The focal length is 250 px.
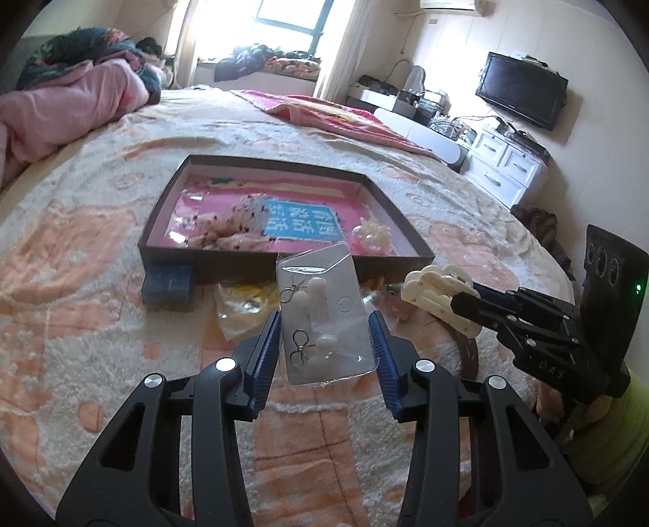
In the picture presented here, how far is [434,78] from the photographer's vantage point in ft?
6.282

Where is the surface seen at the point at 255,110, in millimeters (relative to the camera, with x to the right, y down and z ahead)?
(-270, -590, 843)

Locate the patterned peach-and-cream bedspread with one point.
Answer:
(81, 324)

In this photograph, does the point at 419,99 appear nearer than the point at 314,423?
No

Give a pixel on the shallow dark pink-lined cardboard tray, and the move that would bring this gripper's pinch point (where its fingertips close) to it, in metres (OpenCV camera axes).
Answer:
(251, 266), offset (-0.059, -0.029, 0.068)

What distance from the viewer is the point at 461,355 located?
19.1 centimetres

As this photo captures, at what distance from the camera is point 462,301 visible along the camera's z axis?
160 mm

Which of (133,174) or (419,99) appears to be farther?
(419,99)

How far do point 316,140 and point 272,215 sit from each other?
44.4 centimetres

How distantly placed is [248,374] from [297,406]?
0.287 ft

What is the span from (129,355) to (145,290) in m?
0.051

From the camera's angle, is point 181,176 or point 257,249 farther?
point 181,176

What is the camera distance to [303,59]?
2.241m

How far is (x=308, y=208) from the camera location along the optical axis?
0.339m

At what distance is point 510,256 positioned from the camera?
455 mm

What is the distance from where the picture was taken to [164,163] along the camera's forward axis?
0.359 m

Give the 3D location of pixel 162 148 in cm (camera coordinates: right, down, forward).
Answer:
(-33.3, -22.8, 40.2)

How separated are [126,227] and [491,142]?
6.335 ft

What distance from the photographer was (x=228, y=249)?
0.607 feet
